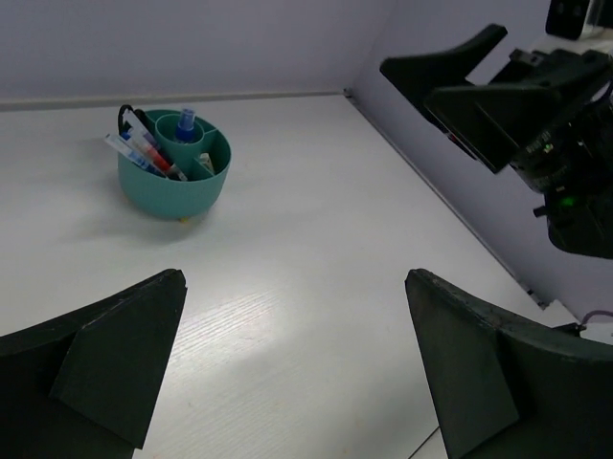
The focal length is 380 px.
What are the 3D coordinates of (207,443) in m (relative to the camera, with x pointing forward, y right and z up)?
(0.388, -0.106, -0.218)

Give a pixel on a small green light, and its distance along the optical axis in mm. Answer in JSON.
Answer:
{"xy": [567, 202], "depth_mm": 346}

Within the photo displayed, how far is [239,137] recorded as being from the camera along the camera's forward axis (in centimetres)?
71.1

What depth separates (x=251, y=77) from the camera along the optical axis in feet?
2.682

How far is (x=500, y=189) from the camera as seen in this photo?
2.639ft

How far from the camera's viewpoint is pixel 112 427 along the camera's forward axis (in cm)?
9.7

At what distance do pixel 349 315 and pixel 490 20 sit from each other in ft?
2.121

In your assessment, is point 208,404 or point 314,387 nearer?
point 208,404

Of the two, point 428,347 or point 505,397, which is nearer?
point 505,397

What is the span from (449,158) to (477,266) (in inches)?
10.71

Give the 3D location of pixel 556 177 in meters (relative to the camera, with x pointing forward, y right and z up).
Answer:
(0.341, 0.228, 0.053)

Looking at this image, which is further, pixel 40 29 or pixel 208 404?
pixel 40 29

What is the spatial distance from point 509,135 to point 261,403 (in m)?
0.373

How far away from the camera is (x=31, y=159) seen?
1.674ft

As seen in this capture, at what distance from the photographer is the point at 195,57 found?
704mm

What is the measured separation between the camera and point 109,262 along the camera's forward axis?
465 millimetres

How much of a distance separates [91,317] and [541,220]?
0.851m

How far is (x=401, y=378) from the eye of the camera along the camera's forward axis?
526mm
